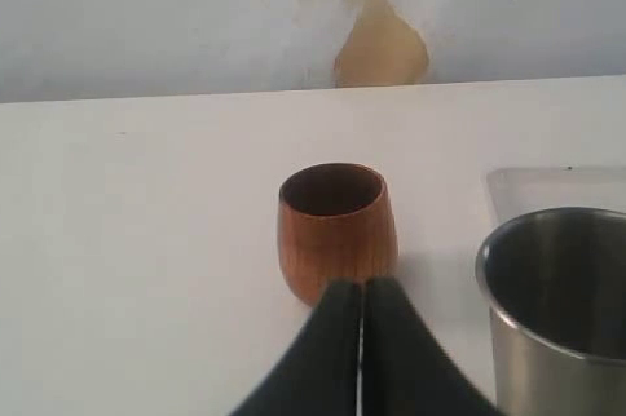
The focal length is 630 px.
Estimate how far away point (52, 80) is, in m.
0.733
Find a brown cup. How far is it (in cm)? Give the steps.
Pixel: (336, 229)
Endpoints: (278, 240), (394, 224)
Span in the image = sqrt((394 - 278)^2 + (240 - 224)^2) = 117 px
Physical span: about 7.0 cm
Distance from the camera = focal length * physical span / span in the image = 630 * 7.0 / 117 = 37.7 cm
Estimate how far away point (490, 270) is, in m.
0.285
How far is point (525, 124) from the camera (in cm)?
61.5
